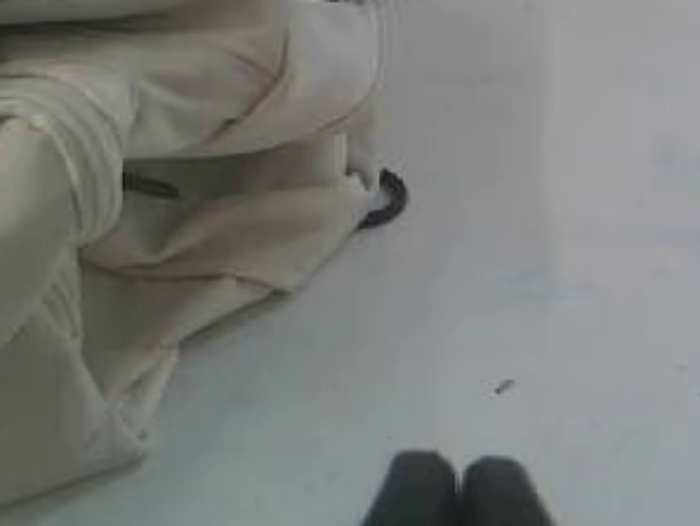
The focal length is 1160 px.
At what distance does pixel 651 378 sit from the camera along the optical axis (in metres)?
0.346

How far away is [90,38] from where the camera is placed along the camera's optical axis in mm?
292

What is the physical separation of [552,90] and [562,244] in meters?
0.106

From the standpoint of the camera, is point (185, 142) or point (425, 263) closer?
point (185, 142)

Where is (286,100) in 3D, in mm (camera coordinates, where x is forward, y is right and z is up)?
(325, -18, 45)

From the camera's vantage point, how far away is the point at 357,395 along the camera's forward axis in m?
0.348

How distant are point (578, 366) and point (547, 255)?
2.21 inches

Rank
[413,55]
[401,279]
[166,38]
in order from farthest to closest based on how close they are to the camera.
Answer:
[413,55] → [401,279] → [166,38]

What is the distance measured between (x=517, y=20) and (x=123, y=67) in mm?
286

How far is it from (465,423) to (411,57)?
22.0 cm

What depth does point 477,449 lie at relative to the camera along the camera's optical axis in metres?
0.328

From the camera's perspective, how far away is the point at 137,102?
11.22 inches

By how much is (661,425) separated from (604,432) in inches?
0.66

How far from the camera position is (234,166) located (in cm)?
35.9

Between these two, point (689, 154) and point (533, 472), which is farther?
point (689, 154)

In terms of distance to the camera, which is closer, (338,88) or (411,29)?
(338,88)

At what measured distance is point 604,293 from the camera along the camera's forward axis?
0.379m

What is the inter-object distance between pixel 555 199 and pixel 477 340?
0.273 feet

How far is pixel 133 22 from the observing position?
301 mm

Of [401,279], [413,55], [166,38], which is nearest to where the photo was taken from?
[166,38]

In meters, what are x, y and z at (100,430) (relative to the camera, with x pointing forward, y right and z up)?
(0.310, -0.064, -0.043)

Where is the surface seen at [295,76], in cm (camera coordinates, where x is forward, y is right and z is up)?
(32.4, -1.5, 5.2)

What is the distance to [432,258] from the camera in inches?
15.65
